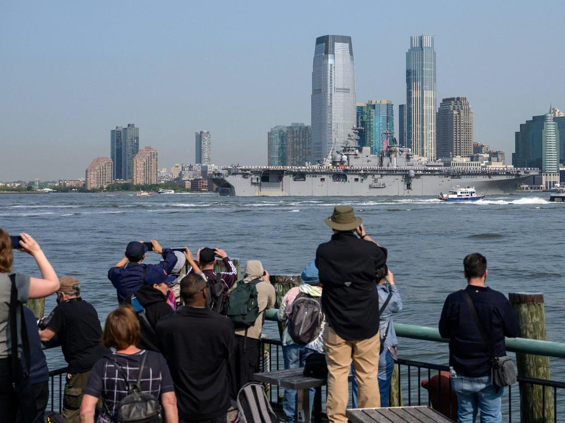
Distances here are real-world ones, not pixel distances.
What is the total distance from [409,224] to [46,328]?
4516 cm

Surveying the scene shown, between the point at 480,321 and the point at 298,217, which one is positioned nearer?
the point at 480,321

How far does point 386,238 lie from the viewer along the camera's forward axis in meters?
38.8

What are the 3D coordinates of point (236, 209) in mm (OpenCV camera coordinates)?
(-4641, -243, 73165)

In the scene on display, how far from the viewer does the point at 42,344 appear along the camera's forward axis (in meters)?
5.36

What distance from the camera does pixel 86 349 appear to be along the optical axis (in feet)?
17.4

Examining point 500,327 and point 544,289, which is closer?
point 500,327

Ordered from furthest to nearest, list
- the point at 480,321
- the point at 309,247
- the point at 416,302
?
the point at 309,247 > the point at 416,302 > the point at 480,321

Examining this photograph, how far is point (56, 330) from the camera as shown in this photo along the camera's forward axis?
5.16m

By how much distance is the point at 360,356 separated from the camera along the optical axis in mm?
4823

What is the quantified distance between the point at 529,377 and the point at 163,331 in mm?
2765

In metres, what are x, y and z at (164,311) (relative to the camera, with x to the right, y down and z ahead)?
(-0.83, 0.71, 5.16)

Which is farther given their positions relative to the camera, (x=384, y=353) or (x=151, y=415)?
(x=384, y=353)

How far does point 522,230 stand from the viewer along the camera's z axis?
146ft

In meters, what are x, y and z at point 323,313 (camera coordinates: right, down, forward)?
(0.29, 0.72, 5.16)

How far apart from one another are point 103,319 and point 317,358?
35.4 ft

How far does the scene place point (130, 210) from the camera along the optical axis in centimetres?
7504

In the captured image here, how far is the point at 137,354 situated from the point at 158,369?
14cm

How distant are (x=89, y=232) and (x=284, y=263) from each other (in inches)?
826

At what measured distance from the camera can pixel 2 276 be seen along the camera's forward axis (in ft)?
12.5

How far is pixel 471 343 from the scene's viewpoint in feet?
15.2

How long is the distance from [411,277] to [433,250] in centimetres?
951

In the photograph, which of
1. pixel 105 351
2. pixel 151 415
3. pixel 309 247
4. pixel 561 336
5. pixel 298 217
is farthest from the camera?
pixel 298 217
